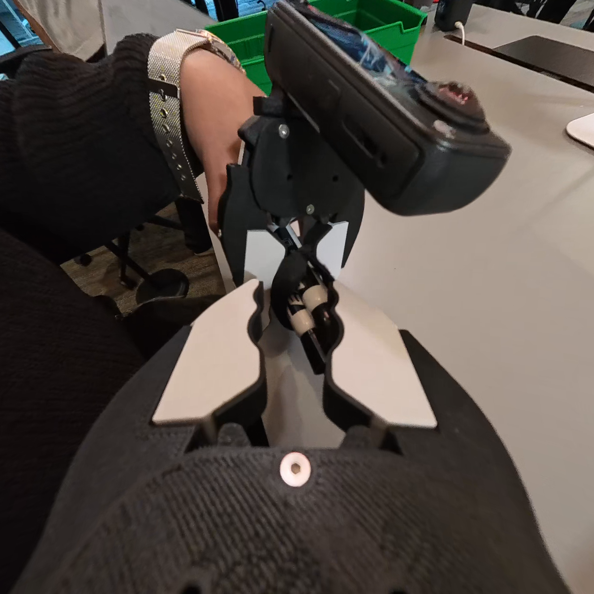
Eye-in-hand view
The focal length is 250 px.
Please tell me whether the spot at pixel column 527, row 411 or the spot at pixel column 232, row 137 is farther from the camera. Reply in plain English.
The spot at pixel column 527, row 411 is deeper.
What is the depth value of the spot at pixel column 552, row 130? Reply in plain English.
Roughly 33.0 cm.
If you measured straight from the spot at pixel column 516, row 111 to the spot at pixel column 318, row 382 with a ruler, what would you get? Reply in plain English.
Roughly 48.1 cm in a straight line.
Which one is less deep in the scene, the spot at pixel column 318, row 382 or the spot at pixel column 397, row 102? Reply in plain English.
The spot at pixel column 397, row 102 is the nearer one.
From the camera, how far is the spot at pixel column 516, row 111? Reply in plain English.
I'd estimate 36.2 cm.
Quick check: how far is the spot at pixel column 232, row 137 from the spot at pixel column 447, row 282? Reply in plain English.
It comes to 21.8 cm.
Estimate the distance that separates the spot at pixel column 552, row 130 and the spot at pixel column 527, row 411. Reply in plain English.
38.0 cm or so.
How far off is the spot at pixel column 447, row 282 from whoever took this picture? Reply in plain English.
23.7 cm, roughly.
